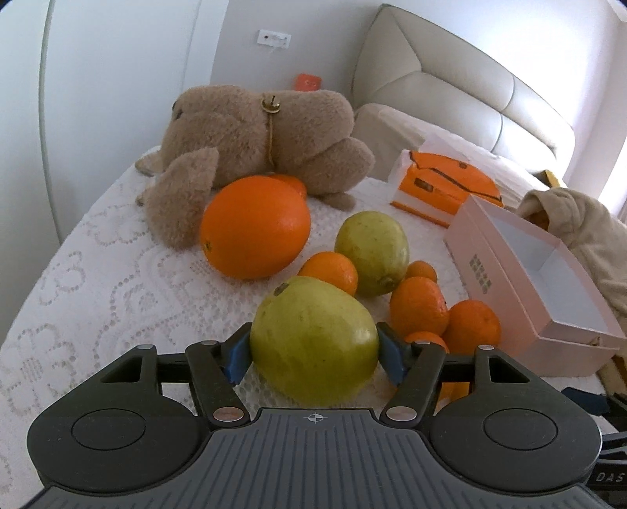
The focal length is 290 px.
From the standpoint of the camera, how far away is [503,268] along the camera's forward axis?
226mm

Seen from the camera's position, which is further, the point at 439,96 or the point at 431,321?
the point at 439,96

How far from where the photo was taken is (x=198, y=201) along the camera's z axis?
20.9 cm

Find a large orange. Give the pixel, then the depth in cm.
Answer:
(254,226), 17.5 cm

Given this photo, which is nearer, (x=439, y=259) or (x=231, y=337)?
(x=231, y=337)

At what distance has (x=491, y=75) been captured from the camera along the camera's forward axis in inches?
48.07

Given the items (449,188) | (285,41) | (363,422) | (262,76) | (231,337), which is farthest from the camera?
(262,76)

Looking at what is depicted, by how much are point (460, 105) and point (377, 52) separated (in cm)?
55.1

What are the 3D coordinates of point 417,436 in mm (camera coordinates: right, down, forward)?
(22, 38, 51)

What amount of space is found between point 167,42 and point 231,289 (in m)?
0.92

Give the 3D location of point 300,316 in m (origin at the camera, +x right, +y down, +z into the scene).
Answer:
(-0.005, 0.023, 0.114)

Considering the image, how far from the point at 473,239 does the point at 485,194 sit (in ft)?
0.37

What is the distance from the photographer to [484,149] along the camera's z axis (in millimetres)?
1469

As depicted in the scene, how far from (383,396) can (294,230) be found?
121mm

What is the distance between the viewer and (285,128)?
0.849ft

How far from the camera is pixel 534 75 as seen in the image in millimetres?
1270

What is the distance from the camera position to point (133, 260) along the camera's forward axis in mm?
185

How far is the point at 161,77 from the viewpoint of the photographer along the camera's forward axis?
71.9cm
